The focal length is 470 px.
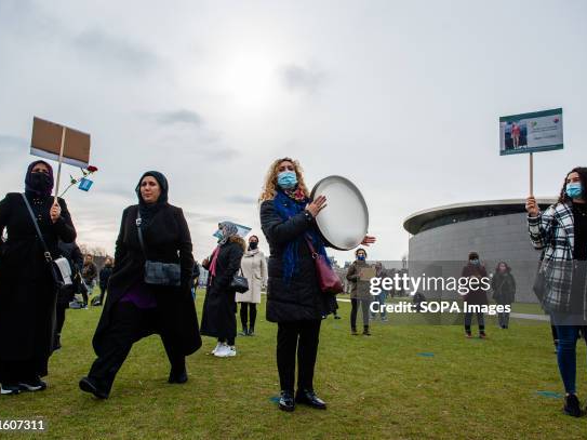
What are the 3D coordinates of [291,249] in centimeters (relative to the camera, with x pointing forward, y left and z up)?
(393, 2, -25)

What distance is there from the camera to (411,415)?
390cm

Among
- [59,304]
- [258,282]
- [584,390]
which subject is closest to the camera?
[584,390]

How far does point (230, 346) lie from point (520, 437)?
15.1 feet

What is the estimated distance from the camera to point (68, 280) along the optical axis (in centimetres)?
448

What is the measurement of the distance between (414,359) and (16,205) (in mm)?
5666

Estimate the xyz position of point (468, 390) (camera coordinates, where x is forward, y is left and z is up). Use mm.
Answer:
(4953, -1856, -1811)

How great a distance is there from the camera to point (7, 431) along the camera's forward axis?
3217 millimetres

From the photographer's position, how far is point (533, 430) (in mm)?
3584

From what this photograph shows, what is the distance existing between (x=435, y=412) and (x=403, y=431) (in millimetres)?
694

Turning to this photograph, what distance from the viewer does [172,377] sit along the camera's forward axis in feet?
16.3

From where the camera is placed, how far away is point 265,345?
326 inches

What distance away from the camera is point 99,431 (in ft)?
10.8

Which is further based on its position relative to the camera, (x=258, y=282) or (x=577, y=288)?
(x=258, y=282)

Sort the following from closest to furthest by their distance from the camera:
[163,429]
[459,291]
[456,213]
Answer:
[163,429], [459,291], [456,213]

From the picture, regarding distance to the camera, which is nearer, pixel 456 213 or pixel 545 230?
pixel 545 230

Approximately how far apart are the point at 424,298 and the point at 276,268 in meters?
18.4

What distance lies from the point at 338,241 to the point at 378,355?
13.9 ft

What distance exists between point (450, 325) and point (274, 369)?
9441 mm

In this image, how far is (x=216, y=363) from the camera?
6.38 m

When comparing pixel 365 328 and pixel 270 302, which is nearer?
pixel 270 302

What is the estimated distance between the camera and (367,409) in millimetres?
4080

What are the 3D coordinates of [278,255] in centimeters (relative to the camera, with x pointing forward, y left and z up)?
(396, 13, -30)
